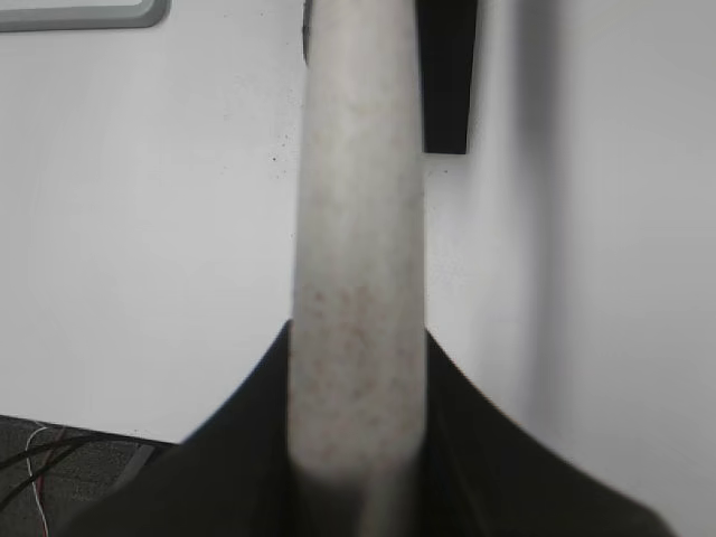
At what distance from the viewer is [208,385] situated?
0.291 meters

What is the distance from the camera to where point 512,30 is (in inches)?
10.51

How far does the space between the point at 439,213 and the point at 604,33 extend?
0.113 meters

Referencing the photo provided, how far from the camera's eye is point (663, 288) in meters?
0.251

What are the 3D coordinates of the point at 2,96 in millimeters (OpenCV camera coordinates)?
(-206, -87, 318)

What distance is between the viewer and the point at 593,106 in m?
0.259

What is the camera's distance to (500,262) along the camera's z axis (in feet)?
0.869

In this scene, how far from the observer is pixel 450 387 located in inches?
3.56

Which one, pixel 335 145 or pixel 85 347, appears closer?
pixel 335 145

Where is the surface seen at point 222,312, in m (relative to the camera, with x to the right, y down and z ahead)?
(-0.073, 0.034, 0.290)

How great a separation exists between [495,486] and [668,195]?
23.1cm

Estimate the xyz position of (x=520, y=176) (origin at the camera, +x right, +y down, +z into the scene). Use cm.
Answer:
(7.7, -3.5, 26.4)

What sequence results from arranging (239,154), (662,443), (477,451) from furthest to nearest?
(239,154) → (662,443) → (477,451)

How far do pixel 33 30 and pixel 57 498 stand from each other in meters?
1.224

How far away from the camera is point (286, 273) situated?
284mm

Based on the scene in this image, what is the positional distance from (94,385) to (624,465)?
10.71 inches

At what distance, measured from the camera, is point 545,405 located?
260 millimetres

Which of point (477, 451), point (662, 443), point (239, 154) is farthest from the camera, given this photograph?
point (239, 154)

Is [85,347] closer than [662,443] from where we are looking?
No

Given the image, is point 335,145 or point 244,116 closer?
point 335,145

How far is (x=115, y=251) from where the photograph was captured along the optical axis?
0.302 m

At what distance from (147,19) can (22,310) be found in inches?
6.93

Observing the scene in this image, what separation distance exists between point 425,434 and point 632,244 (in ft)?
0.681
